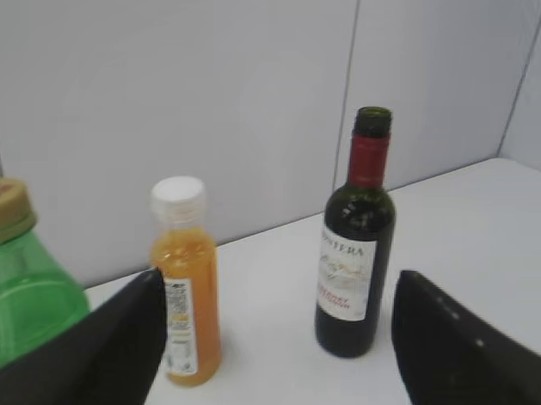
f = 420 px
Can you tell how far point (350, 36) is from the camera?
Around 0.534 m.

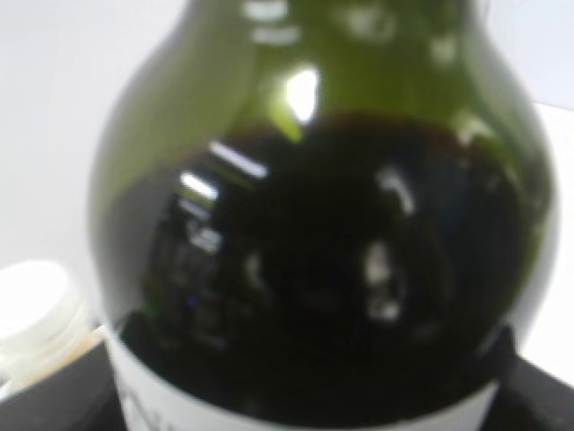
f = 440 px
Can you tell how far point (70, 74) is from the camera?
Around 0.338 m.

